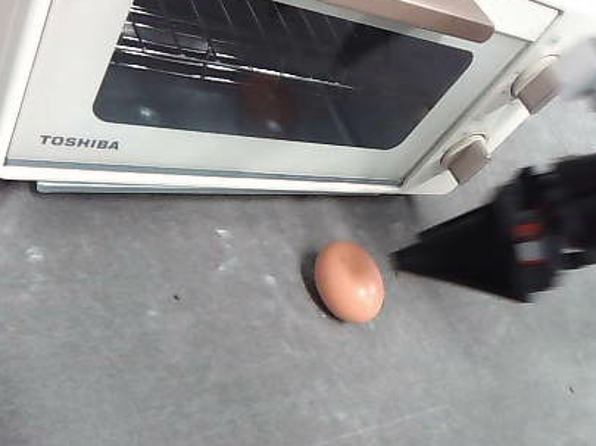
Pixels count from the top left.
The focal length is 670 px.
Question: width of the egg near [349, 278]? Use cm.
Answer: 4.8 centimetres.

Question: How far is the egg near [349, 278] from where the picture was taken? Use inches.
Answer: 17.9 inches.

